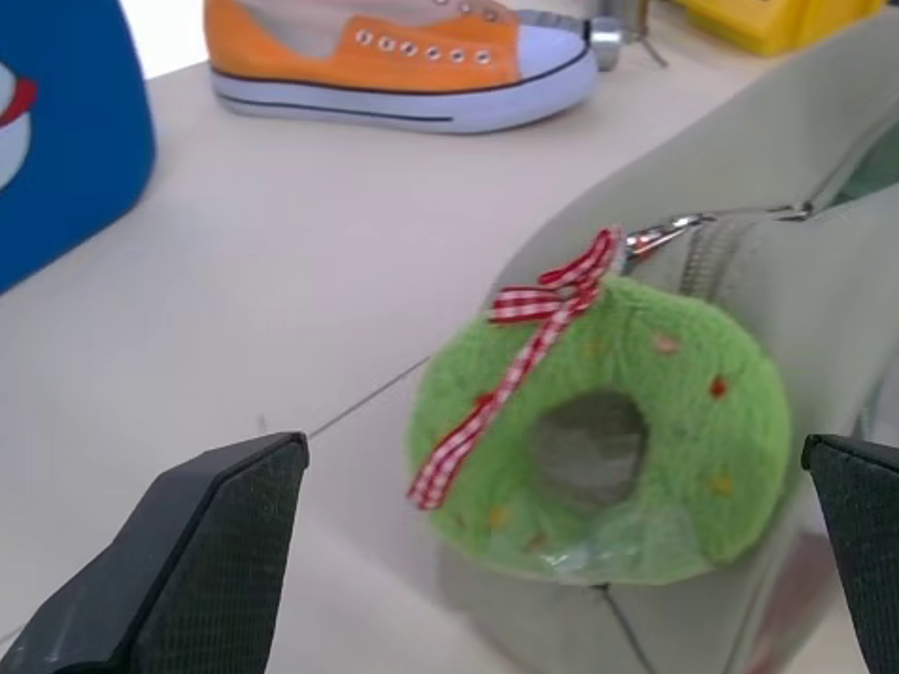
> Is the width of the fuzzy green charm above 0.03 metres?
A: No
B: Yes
B
